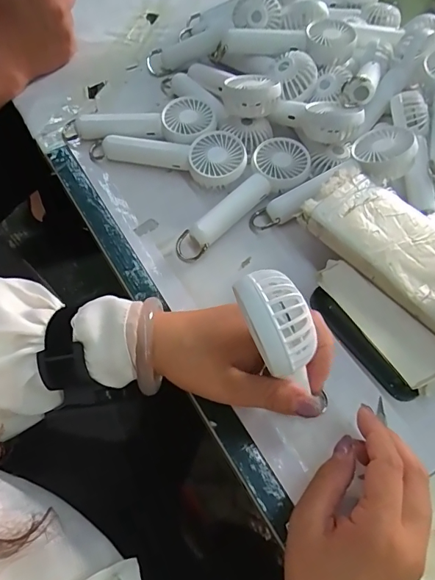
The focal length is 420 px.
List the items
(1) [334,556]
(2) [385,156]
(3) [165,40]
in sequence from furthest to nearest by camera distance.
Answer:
(3) [165,40], (2) [385,156], (1) [334,556]

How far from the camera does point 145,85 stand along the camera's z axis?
0.514m

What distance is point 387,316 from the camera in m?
0.346

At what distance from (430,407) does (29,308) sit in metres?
0.319

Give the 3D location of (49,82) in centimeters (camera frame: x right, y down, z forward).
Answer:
(-20.2, -24.9, 50.2)

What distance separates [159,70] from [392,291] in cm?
39.3

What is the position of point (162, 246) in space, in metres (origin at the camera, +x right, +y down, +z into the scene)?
(-0.052, -0.042, 0.399)

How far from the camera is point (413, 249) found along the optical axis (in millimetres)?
341

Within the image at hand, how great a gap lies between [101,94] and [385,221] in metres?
0.364

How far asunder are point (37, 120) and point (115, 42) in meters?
0.167

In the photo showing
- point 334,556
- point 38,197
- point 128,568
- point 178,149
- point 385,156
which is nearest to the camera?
point 334,556

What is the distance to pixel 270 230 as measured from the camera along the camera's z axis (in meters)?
0.403

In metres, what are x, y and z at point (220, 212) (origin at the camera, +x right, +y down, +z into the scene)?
(0.003, -0.073, 0.392)

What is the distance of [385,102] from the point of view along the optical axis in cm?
45.7

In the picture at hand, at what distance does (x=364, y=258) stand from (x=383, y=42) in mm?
310

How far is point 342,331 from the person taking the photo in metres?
0.353

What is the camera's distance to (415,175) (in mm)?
406

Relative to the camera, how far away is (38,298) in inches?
12.37

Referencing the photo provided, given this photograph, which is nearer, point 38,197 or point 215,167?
point 215,167

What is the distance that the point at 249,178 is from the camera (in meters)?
0.410

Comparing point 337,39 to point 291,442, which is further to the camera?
point 337,39

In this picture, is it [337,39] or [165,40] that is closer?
[337,39]

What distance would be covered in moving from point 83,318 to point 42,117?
30.3cm
